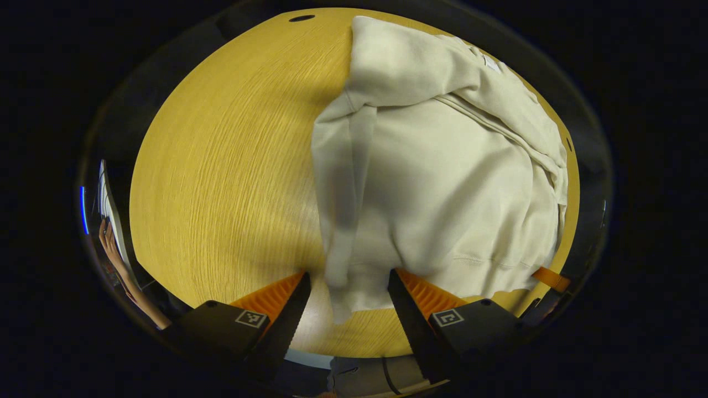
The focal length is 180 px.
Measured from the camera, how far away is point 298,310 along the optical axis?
0.09 metres

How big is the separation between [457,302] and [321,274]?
95 mm

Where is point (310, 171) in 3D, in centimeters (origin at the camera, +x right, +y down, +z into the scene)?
(-2.6, -2.2, 10.6)

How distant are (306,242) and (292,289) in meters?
0.04

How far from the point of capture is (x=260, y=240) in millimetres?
113

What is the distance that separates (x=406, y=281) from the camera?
3.92 inches

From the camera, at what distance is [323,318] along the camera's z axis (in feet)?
0.43

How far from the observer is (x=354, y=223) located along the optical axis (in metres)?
0.11

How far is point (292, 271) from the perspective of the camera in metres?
0.12

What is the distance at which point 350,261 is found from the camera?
115 mm

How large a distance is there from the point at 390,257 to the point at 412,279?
2.4 centimetres

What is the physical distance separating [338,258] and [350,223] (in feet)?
0.10

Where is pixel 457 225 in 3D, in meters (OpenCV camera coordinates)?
(0.071, 0.018, 0.104)

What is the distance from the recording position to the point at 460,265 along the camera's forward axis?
0.383 ft

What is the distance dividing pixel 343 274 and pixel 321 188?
0.07 meters

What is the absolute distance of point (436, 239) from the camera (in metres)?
0.11

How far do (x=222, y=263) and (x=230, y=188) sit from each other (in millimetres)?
77

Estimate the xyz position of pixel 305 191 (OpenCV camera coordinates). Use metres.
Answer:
(-0.030, -0.007, 0.109)
